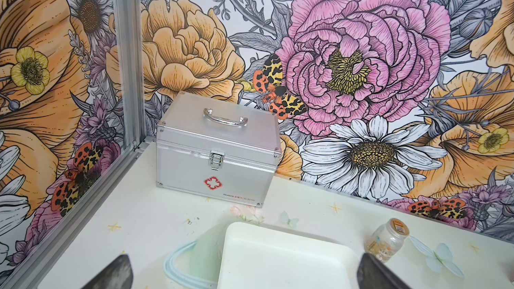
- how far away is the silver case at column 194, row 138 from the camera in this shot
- Approx. 17.9 inches
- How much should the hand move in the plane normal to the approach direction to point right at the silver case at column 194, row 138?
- Left by 4.2 inches and down by 4.6 inches
